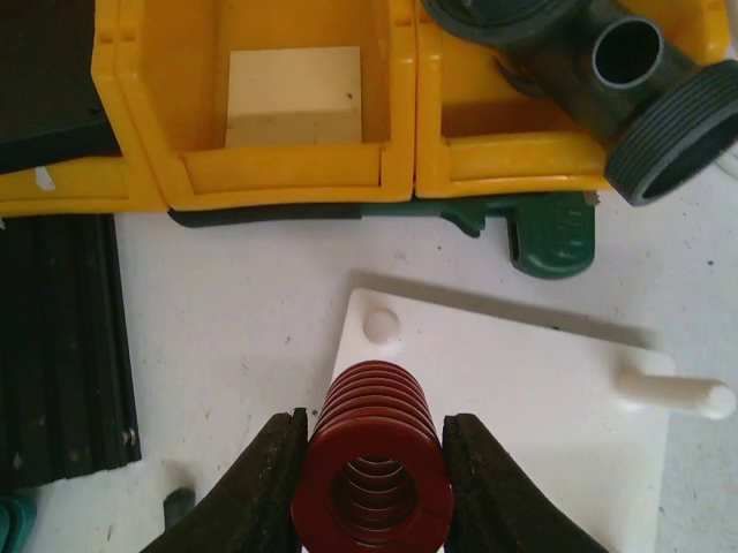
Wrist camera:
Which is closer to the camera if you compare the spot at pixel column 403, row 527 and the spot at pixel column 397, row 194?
spot at pixel column 403, row 527
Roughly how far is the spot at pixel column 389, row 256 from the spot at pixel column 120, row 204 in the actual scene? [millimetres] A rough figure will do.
135
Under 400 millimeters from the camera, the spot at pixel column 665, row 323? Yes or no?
yes
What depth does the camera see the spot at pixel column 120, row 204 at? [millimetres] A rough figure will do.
216
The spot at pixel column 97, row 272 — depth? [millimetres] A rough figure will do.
227
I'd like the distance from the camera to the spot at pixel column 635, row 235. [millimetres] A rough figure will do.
237
